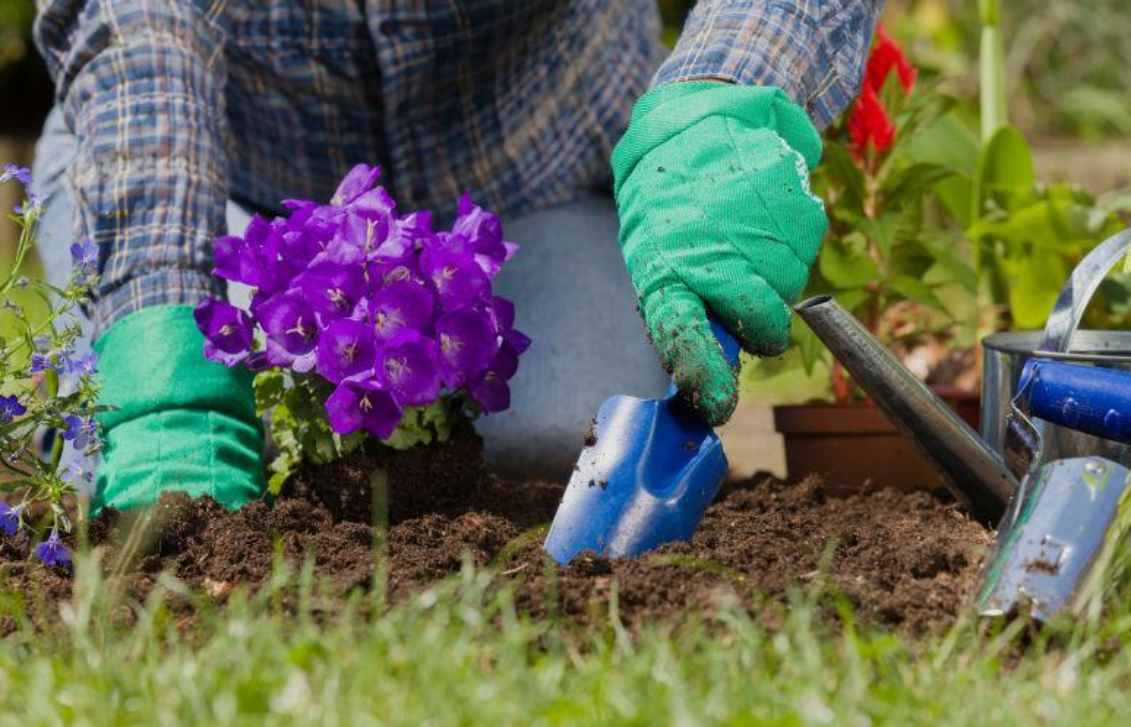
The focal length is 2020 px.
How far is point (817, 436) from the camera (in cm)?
130.6
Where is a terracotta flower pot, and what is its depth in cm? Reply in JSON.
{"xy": [859, 445], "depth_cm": 130.2}
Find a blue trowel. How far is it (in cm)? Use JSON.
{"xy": [641, 477], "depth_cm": 107.6}
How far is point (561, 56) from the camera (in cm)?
148.4
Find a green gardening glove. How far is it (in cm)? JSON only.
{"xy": [716, 224], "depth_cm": 107.8}
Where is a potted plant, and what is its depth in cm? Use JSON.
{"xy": [882, 281], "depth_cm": 135.3}
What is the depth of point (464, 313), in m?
1.129
